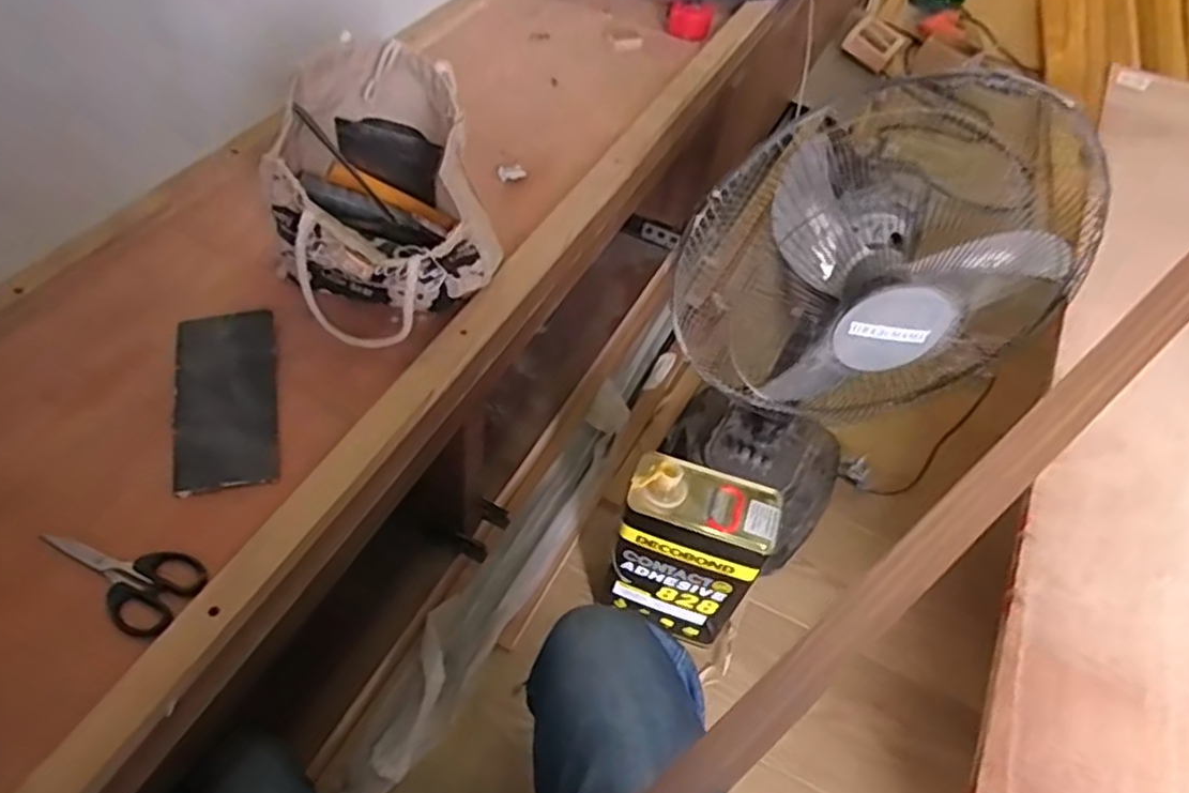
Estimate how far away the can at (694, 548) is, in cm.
88.4
